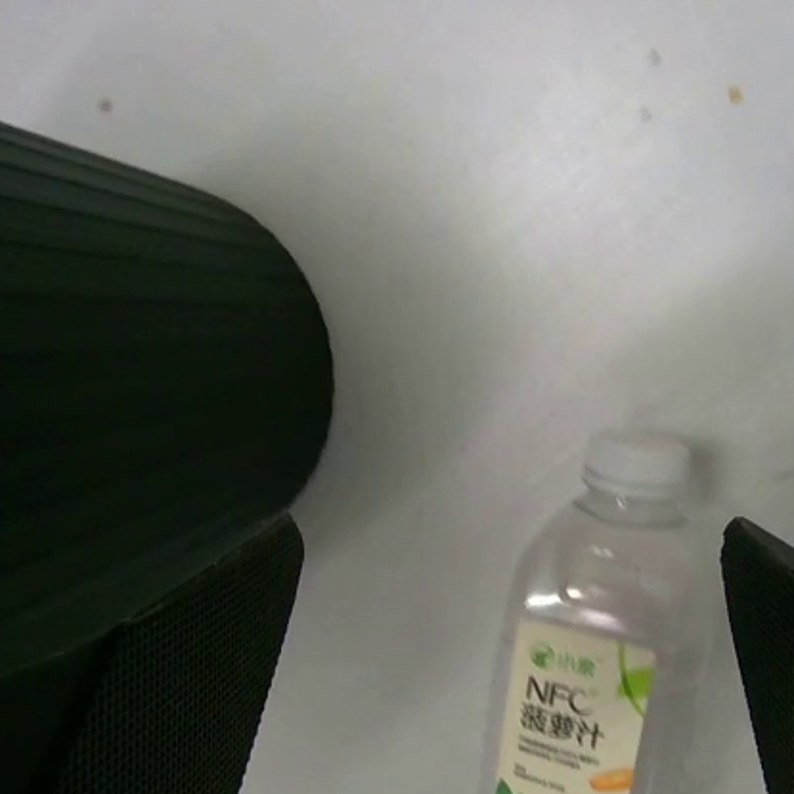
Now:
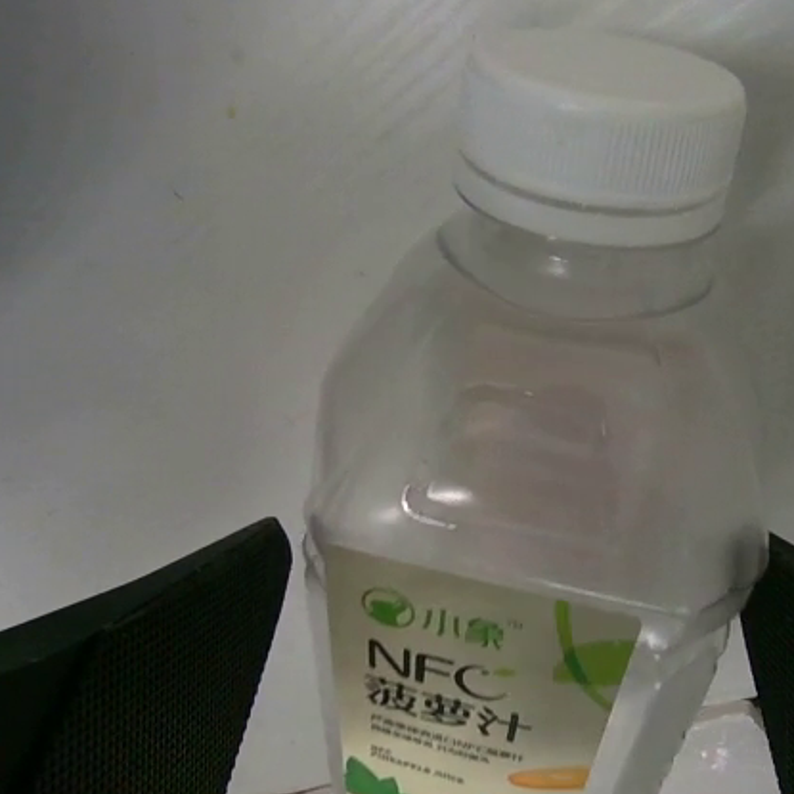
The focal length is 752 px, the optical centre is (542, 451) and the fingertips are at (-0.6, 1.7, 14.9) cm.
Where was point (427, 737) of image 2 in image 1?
[548, 751]
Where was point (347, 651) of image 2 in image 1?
[516, 688]
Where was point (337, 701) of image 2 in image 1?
[501, 733]
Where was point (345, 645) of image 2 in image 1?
[516, 684]
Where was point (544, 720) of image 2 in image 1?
[611, 728]
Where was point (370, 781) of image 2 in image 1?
out of view
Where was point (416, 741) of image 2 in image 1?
[542, 756]
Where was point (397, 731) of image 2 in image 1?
[532, 749]
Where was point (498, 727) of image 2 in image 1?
[587, 737]
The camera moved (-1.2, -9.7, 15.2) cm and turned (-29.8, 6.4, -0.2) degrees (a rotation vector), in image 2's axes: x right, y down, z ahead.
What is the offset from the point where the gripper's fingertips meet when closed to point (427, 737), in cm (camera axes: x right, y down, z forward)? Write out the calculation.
Match in image 1: (548, 751)
Lens distortion: small
Without the rotation = (548, 751) rotated by (29.8, -6.4, 0.2) degrees = (464, 345)
Shift in y = 345 - 737 = -392 px
Pixels from centre = 345 - 451 = -106 px
Depth = (focal length * move down - pixels from centre * move ahead) / shift = (752 * (-9.7) - (-106) * 15.2) / (-392) = (-7294.4 - (-1611.2)) / (-392) = -5683.2 / (-392) = 14.5 cm
Right of the camera = (x - centre x) * depth / focal length = (427 - 542) * 14.5 / 752 = -2.2 cm
Down from the camera = (y - centre y) * depth / focal length = (737 - 451) * 14.5 / 752 = 5.5 cm
From the fingertips = (right, down, depth) - fingertips = (-2.2, 5.5, 14.5) - (-0.6, 1.7, 14.9) = (-1.6, 3.8, -0.4) cm
Would closing now pinch that exact spot? no
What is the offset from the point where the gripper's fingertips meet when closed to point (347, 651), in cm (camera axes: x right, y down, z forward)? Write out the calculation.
Match in image 1: (516, 688)
Lens distortion: small
Without the rotation = (516, 688) rotated by (29.8, -6.4, 0.2) degrees = (431, 287)
Shift in y = 287 - 651 = -364 px
Pixels from centre = 287 - 451 = -164 px
Depth = (focal length * move down - pixels from centre * move ahead) / shift = (752 * (-9.7) - (-164) * 15.2) / (-364) = (-7294.4 - (-2492.8)) / (-364) = -4801.6 / (-364) = 13.2 cm
Right of the camera = (x - centre x) * depth / focal length = (347 - 542) * 13.2 / 752 = -3.4 cm
Down from the camera = (y - centre y) * depth / focal length = (651 - 451) * 13.2 / 752 = 3.5 cm
From the fingertips = (right, down, depth) - fingertips = (-3.4, 3.5, 13.2) - (-0.6, 1.7, 14.9) = (-2.8, 1.8, -1.7) cm
Would closing now pinch that exact spot? maybe
